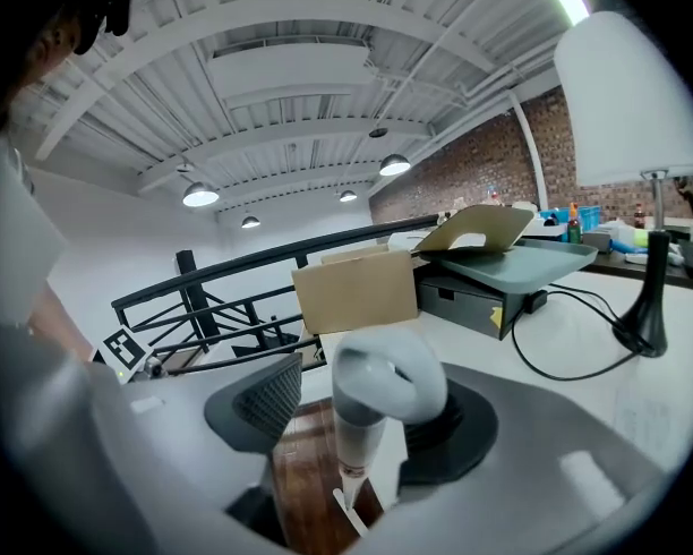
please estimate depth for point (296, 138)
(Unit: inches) Estimated at 83.7 inches.
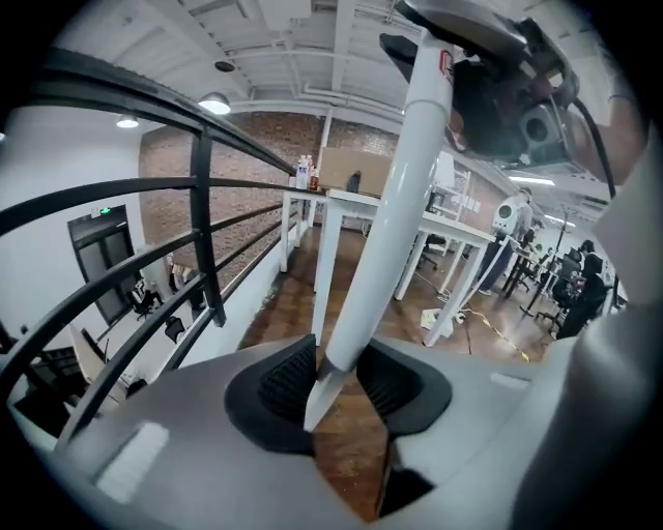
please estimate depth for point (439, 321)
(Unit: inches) Estimated at 31.2 inches.
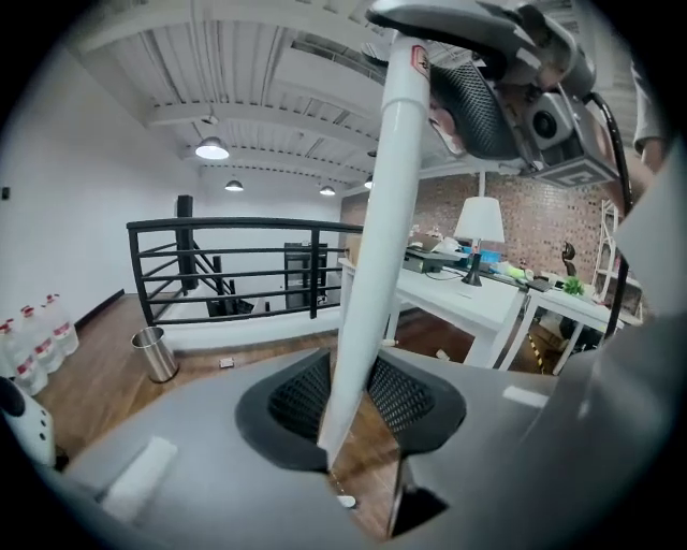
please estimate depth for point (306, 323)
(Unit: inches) Estimated at 55.1 inches.
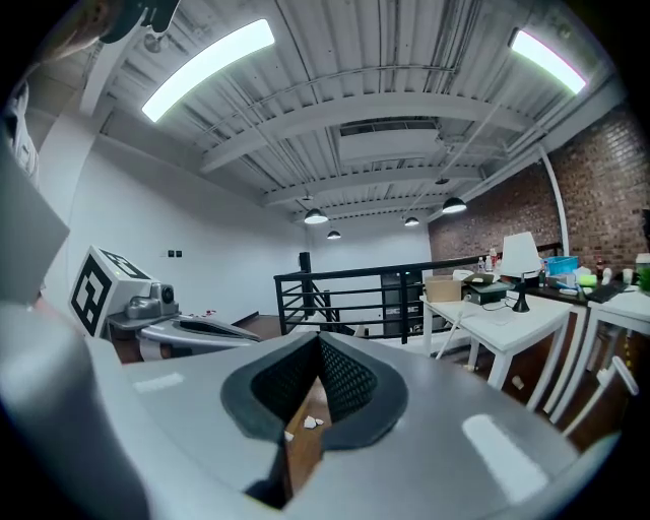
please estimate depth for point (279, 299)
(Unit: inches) Estimated at 70.7 inches.
